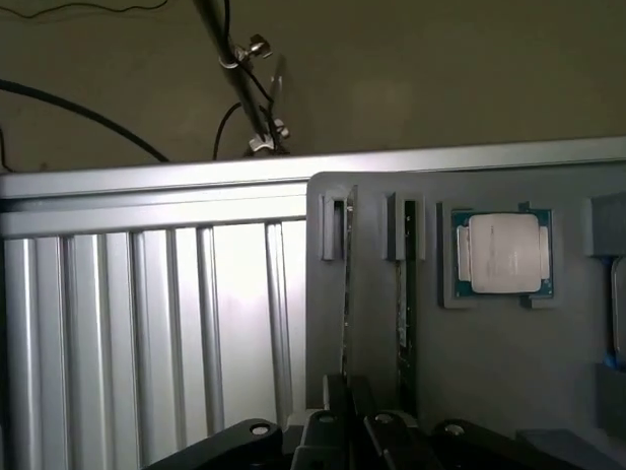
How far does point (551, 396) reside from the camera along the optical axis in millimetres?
221

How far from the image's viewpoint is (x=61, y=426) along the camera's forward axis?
0.22 meters

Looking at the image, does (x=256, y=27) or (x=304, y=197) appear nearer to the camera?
(x=304, y=197)

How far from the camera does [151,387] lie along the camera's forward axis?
22.7 centimetres

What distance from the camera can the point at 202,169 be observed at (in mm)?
234

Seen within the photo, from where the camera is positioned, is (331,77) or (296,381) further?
(331,77)

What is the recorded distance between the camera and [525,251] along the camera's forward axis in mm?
212

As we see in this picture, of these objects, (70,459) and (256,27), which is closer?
(70,459)

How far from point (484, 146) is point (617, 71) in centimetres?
121.5

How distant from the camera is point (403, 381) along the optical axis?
216 mm

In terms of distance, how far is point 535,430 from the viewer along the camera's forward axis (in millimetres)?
219

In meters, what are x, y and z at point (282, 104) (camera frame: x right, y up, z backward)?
(-0.083, 0.355, -1.084)

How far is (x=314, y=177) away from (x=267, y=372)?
115 mm

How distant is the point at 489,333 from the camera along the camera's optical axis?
22.3 centimetres

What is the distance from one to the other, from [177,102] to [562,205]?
1054 millimetres

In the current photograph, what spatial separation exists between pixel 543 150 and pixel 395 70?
37.64 inches

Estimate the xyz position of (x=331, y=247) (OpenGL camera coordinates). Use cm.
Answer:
(0.9, -0.6, -20.4)

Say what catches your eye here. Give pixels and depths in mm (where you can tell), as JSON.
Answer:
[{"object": "flat grey plastic tray", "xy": [497, 386], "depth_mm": 221}, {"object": "square silver processor", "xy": [504, 252], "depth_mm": 212}, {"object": "thin green ram stick", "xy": [347, 294]}]
